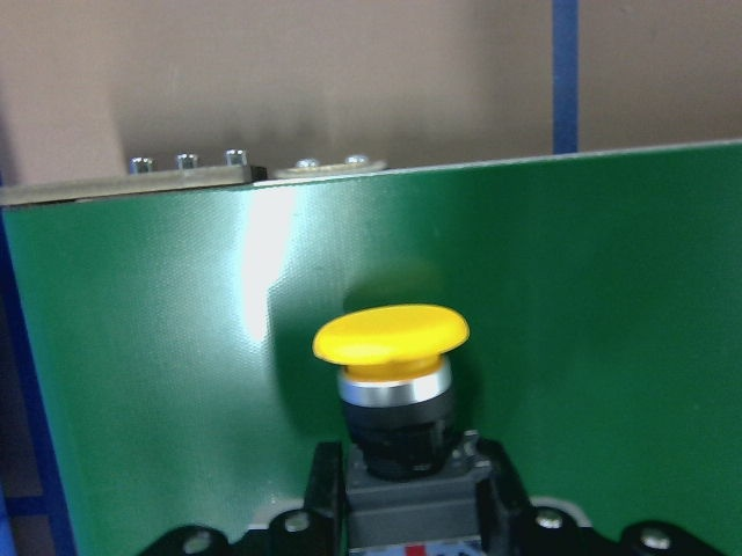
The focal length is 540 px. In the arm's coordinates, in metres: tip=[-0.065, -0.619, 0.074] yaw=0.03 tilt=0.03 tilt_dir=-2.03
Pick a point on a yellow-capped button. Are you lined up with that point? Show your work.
Yellow-capped button: pixel (393, 336)
Going straight down, the gripper lands at: (415, 472)
Error right in the picture ≈ -0.006 m
Error up in the picture ≈ 0.046 m
Picture right, in the arm's axes = (cos(yaw), sin(yaw)) = (cos(0.03), sin(0.03)) = (1.000, 0.030)
Picture up, in the arm's axes = (-sin(yaw), cos(yaw)) = (-0.030, 1.000)
Move = error right · picture right + error up · picture up = -0.006 · (1.000, 0.030) + 0.046 · (-0.030, 1.000) = (-0.007, 0.046) m
New position = tip + move = (-0.065, -0.619) + (-0.007, 0.046) = (-0.072, -0.573) m
Length of the move = √((-0.007)² + 0.046²) = 0.047 m
Lined up (within 0.02 m)? 0.047 ≥ 0.02, so no
